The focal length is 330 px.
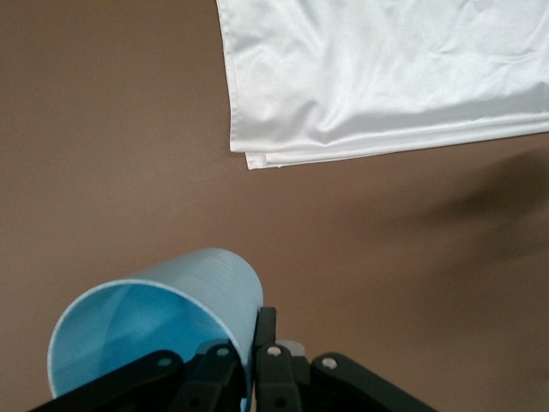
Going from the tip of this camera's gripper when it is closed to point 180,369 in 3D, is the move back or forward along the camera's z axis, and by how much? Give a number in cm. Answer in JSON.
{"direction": "back", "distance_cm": 5.4}

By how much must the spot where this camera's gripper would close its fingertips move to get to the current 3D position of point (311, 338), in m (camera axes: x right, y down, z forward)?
(0.068, 0.151, 0.385)

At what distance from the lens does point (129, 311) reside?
0.16 metres

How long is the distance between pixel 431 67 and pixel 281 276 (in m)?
0.38

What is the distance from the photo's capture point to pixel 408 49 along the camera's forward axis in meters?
0.46

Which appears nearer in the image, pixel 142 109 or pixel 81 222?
pixel 142 109

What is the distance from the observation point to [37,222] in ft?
1.86

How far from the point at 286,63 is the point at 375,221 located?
0.27 metres

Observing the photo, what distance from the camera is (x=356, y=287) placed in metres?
0.53

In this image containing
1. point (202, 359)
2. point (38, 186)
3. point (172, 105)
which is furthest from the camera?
point (38, 186)

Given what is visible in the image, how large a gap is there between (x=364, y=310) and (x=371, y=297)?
0.080 ft

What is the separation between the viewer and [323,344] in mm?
549

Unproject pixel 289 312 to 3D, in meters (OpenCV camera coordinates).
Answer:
(0.020, 0.170, 0.546)

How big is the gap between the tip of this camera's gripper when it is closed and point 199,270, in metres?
0.05

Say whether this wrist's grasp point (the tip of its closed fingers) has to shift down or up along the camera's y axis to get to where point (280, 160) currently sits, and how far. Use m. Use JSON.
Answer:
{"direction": "up", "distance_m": 0.135}

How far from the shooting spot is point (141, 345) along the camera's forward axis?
0.16 metres

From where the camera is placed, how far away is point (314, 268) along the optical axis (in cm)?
52.9

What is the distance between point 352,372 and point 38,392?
76.3 centimetres

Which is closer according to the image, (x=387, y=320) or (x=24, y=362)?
(x=387, y=320)

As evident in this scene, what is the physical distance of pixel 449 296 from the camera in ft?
1.69

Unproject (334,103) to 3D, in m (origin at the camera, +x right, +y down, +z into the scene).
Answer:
(0.083, -0.153, 0.480)

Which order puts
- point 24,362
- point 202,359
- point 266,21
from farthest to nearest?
point 24,362
point 266,21
point 202,359

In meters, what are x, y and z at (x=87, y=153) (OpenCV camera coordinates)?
(-0.310, -0.092, 0.538)

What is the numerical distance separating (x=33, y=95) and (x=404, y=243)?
632mm

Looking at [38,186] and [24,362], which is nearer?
[38,186]

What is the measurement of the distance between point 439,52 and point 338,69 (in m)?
0.14

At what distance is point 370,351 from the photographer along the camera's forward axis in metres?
0.54
